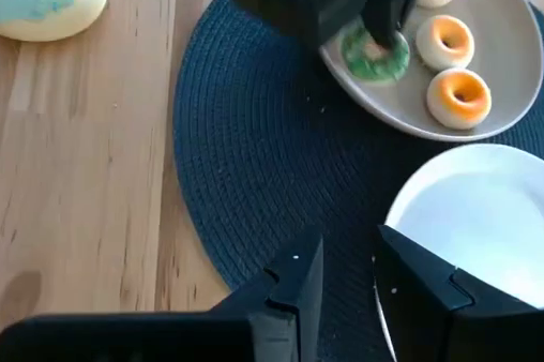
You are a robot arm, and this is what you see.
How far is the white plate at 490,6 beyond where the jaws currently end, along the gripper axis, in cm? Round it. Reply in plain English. The approach depth from the fingertips to the white plate at 490,6 is about 23 cm.
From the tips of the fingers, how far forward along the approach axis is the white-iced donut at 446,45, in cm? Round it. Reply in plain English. The remaining forward travel before the fingers are even with the white-iced donut at 446,45 is 20 cm.
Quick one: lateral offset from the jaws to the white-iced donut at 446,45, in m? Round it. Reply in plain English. The off-center distance of the white-iced donut at 446,45 from the gripper centerline is 0.09 m to the right.
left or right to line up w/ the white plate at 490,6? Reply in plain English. Compared with the jaws, the white plate at 490,6 is off to the right.
